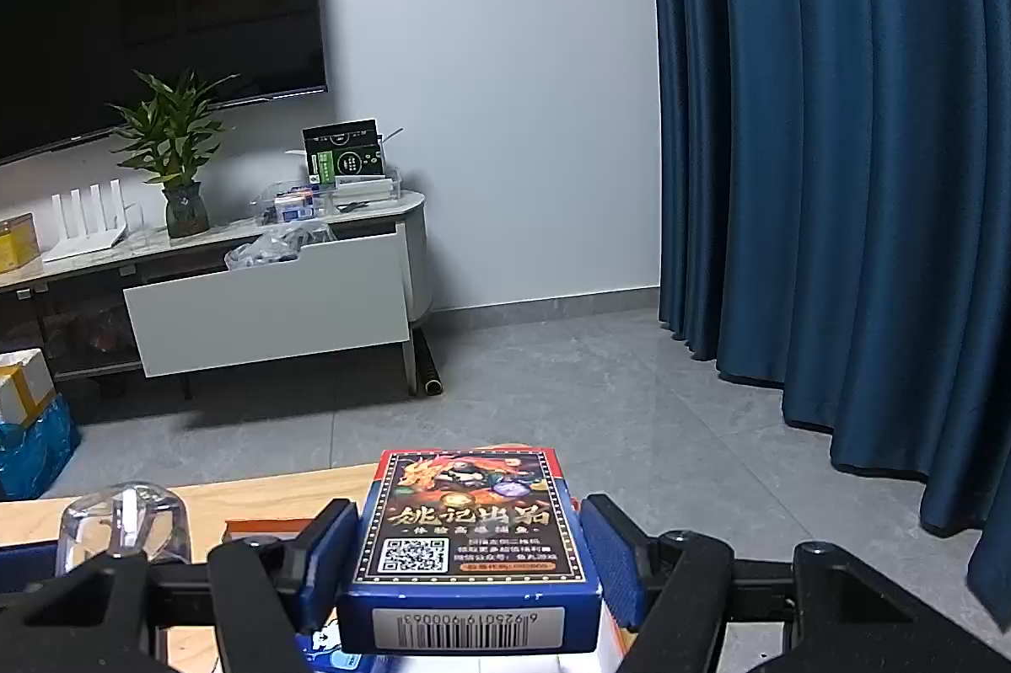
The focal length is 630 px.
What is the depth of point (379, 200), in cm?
147.8
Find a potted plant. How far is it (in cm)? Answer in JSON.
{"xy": [173, 132], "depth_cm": 130.7}
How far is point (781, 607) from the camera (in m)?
0.084
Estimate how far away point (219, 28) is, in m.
1.385
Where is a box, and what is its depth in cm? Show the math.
Pixel: (472, 558)
Edge pixels: (356, 552), (587, 549)
Span in pixels = √((587 − 356)² + (552 − 549)²) = 231 px
Physical span ≈ 4.7 cm
Distance from the camera = focal length × physical span / span in pixels = 630 × 4.7 / 231 = 12.8 cm
